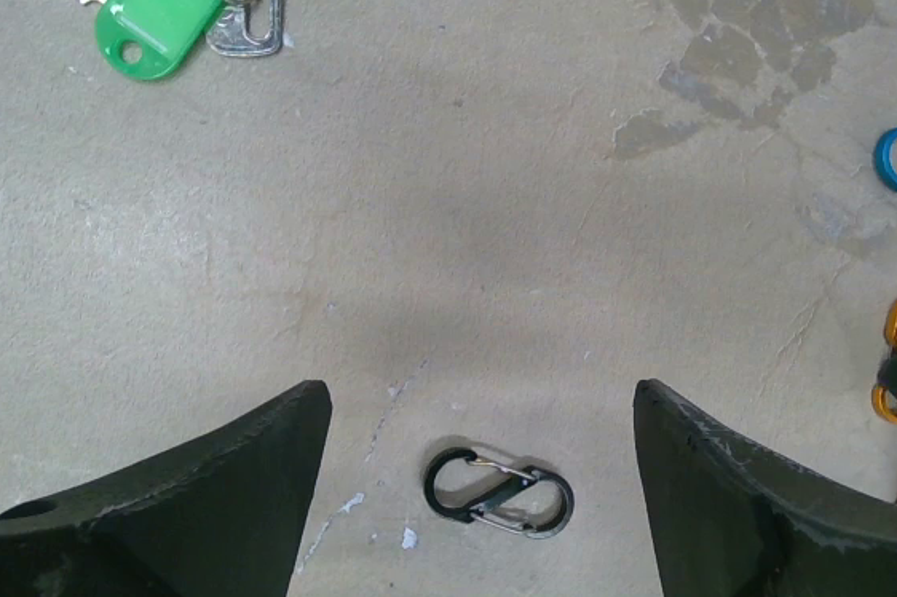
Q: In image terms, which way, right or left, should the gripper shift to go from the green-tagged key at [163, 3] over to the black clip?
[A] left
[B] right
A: B
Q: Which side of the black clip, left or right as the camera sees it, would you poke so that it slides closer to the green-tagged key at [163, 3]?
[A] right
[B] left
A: A
